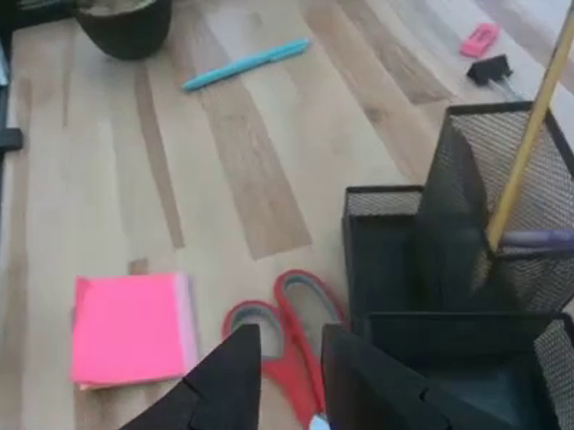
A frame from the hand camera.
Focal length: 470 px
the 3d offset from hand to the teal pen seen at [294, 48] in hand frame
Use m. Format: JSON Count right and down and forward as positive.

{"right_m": 0.04, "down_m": -0.09, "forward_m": 0.42}

